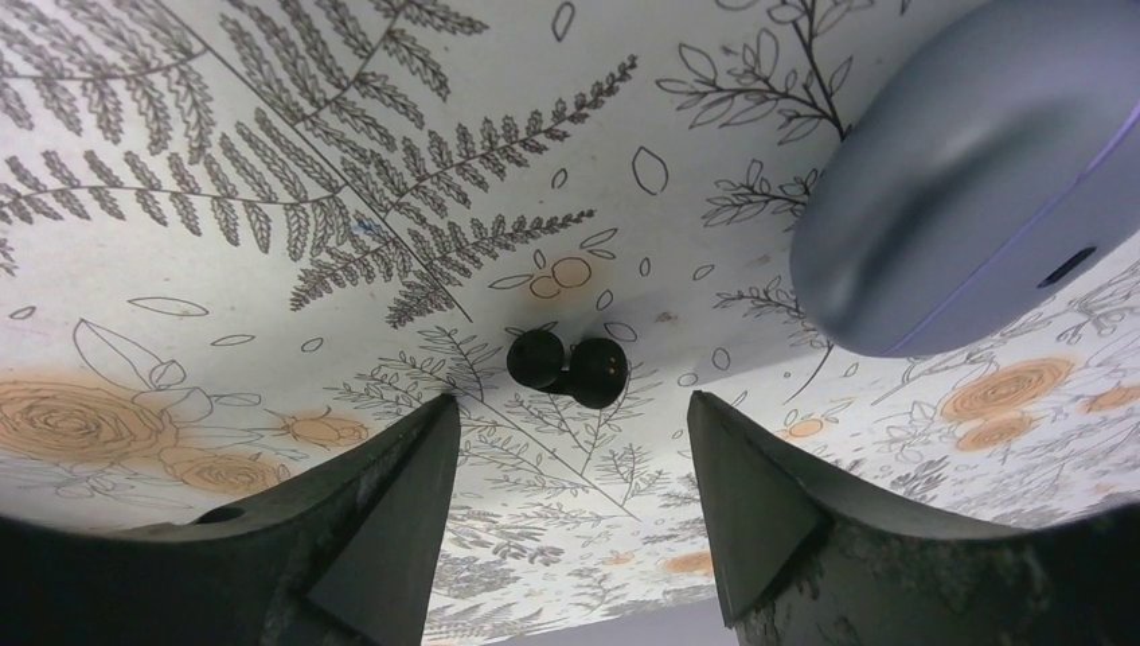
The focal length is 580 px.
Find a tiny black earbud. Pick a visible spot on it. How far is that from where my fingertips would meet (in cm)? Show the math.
Where the fingertips would meet: pixel (572, 401), depth ≈ 14.9 cm
Tiny black earbud: pixel (596, 377), depth ≈ 12.7 cm
Ahead = object depth − fingertip depth = 12.7 − 14.9 = -2.2 cm
Right of the fingertips ≈ 0.5 cm
Down from the fingertips ≈ -0.8 cm
Distance = √(ahead² + right² + down²) = √((-2.2)² + 0.5² + (-0.8)²) = 2.4 cm
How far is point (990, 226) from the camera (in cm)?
7.9
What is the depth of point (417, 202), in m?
0.096
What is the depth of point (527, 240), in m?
0.107
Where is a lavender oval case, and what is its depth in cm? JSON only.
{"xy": [975, 198], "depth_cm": 7.6}
